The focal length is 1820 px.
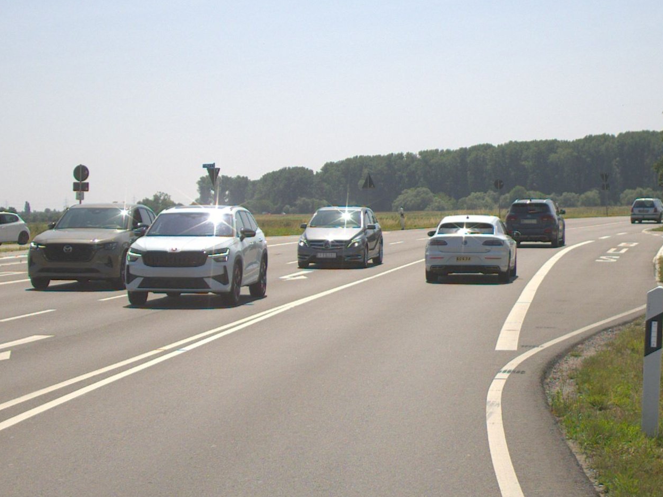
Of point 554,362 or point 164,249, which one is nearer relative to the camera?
point 554,362

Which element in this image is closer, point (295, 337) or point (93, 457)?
point (93, 457)

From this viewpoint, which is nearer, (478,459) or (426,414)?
(478,459)

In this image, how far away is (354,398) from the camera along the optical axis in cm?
1560

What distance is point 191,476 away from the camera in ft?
35.4

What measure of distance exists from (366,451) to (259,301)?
1913 centimetres

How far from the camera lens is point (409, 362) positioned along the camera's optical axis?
19.2 m

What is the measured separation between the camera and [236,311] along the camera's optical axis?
27924mm

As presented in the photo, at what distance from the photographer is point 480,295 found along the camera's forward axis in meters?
33.3

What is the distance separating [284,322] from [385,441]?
42.4ft

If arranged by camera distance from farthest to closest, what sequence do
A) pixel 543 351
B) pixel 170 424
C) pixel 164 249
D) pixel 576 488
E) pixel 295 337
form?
pixel 164 249 → pixel 295 337 → pixel 543 351 → pixel 170 424 → pixel 576 488

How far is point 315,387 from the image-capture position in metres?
16.6

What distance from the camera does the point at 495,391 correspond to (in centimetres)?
1616

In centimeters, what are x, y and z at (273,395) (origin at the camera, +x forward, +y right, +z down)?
(1580, -50, 126)

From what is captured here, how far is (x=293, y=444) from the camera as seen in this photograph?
41.1 ft

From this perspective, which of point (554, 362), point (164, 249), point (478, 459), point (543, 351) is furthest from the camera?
point (164, 249)

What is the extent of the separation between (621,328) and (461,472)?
47.5 feet

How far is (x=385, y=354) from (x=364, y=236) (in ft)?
88.8

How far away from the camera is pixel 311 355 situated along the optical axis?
19.9 meters

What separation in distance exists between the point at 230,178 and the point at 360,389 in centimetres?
5860

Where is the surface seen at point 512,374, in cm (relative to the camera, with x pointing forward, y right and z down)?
(1803, 180, 124)

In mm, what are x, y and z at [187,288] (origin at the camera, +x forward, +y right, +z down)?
(30249, -2379, 666)

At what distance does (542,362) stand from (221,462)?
8457 millimetres
